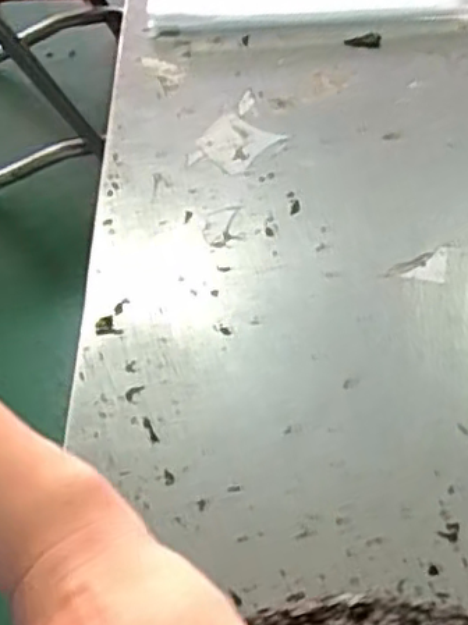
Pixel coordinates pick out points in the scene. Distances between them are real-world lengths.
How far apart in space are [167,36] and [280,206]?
0.873 feet

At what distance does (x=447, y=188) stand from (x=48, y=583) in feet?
2.116

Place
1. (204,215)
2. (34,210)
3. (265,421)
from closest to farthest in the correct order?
(265,421), (204,215), (34,210)

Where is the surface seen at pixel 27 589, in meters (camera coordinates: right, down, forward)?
(-0.073, 0.097, 0.303)

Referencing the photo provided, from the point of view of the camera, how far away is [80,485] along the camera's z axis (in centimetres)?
31.9

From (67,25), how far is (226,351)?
1045mm

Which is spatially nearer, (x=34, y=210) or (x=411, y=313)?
(x=411, y=313)

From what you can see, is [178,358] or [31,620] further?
[178,358]

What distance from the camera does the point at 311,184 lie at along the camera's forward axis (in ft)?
2.799

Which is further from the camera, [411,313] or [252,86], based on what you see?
[252,86]

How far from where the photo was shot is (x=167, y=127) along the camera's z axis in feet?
2.921

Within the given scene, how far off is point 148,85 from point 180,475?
438 mm

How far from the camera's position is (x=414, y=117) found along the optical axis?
0.889 meters

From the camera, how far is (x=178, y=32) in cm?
94.1

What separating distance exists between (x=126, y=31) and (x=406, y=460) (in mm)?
572

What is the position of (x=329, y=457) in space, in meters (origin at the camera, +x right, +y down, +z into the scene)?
(0.082, 0.123, 0.723)

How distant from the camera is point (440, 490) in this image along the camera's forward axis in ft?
2.310

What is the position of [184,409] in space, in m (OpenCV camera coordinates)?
(-0.043, 0.085, 0.745)

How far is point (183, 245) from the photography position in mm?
822

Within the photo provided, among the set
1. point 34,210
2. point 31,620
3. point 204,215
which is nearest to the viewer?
point 31,620

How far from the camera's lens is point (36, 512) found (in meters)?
0.313

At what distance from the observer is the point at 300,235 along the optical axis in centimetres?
82.5

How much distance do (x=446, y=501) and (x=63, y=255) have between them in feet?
3.275
